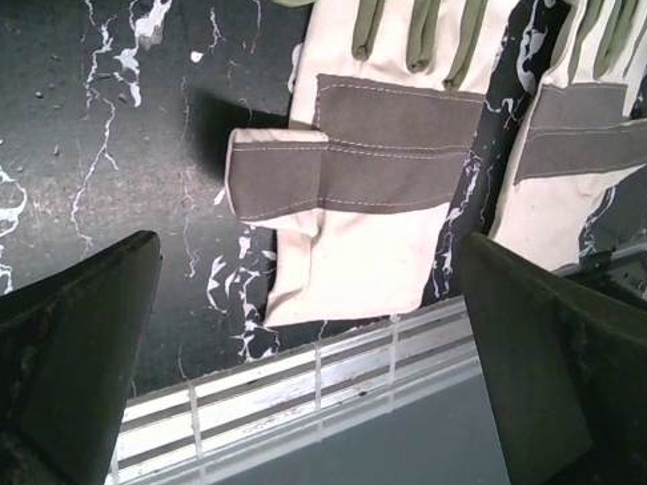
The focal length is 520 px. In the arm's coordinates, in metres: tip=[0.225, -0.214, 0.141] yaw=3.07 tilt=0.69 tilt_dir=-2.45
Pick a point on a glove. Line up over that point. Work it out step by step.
Glove: pixel (577, 147)
Spot straight below the gripper: (173, 123)
Gap right in the image ≈ 0.305 m
Gap up in the image ≈ -0.064 m
Image right, in the arm's axes = (cos(yaw), sin(yaw)) = (cos(3.07), sin(3.07)) = (-0.997, 0.072)
Image up, in the arm's axes = (-sin(yaw), cos(yaw)) = (-0.072, -0.997)
Move = gap right · image right + gap up · image up = 0.305 · (-0.997, 0.072) + (-0.064) · (-0.072, -0.997) = (-0.299, 0.086) m
New position = tip + move = (0.225, -0.214) + (-0.299, 0.086) = (-0.074, -0.128) m
Distance to move = √((-0.299)² + 0.086²) = 0.311 m
Already lined up (within 0.02 m)? 0.311 ≥ 0.02, so no
